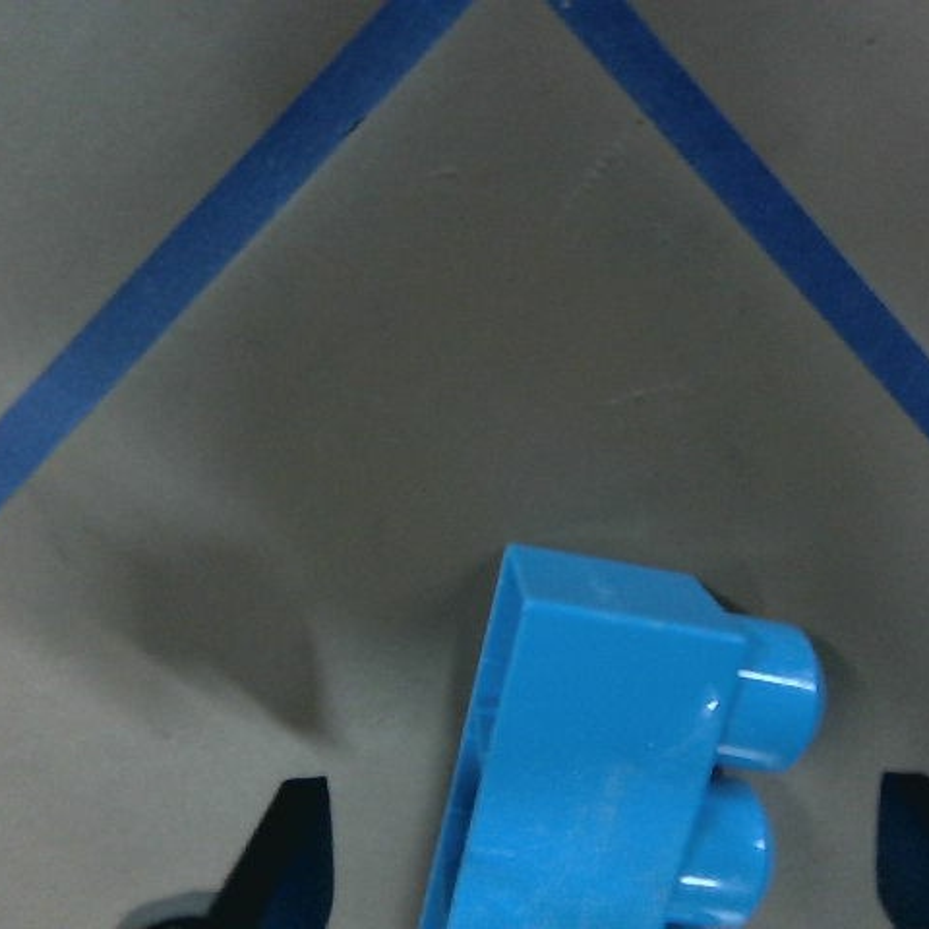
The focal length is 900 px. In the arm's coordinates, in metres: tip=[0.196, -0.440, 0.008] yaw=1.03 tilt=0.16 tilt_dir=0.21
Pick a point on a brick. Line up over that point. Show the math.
Brick: at (612, 777)
Where the gripper would land: (608, 789)
Gap right in the picture: about -0.002 m
Gap up in the picture: about 0.011 m
Picture right, in the arm's axes = (cos(yaw), sin(yaw)) = (cos(1.03), sin(1.03)) = (0.515, 0.857)
Picture up, in the arm's axes = (-sin(yaw), cos(yaw)) = (-0.857, 0.515)
Move = gap right * picture right + gap up * picture up = -0.002 * (0.515, 0.857) + 0.011 * (-0.857, 0.515) = (-0.010, 0.004) m
Target = tip + move = (0.196, -0.440) + (-0.010, 0.004) = (0.186, -0.436) m
Length of the move = sqrt((-0.010)^2 + 0.004^2) = 0.011 m
Lined up before moving (within 0.02 m)? 0.011 < 0.02, so yes
